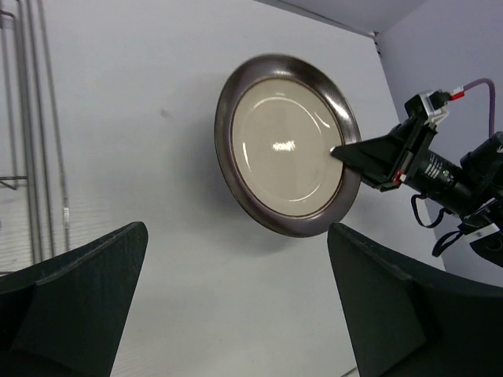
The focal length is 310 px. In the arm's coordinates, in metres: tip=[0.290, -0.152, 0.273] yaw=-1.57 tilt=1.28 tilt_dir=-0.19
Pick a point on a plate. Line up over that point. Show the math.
Plate: pixel (283, 142)
Going straight down, the gripper lands at: (123, 270)
Error right in the picture ≈ 0.139 m
Error up in the picture ≈ 0.148 m
Picture right, in the arm's axes = (cos(yaw), sin(yaw)) = (cos(-1.57), sin(-1.57)) = (0.001, -1.000)
Picture up, in the arm's axes = (-sin(yaw), cos(yaw)) = (1.000, 0.001)
Move = error right × picture right + error up × picture up = 0.139 × (0.001, -1.000) + 0.148 × (1.000, 0.001) = (0.148, -0.139) m
Target = tip + move = (0.290, -0.152) + (0.148, -0.139) = (0.438, -0.291) m
Distance to move = √(0.148² + (-0.139)²) = 0.203 m
Already lined up (within 0.02 m)? 0.203 ≥ 0.02, so no
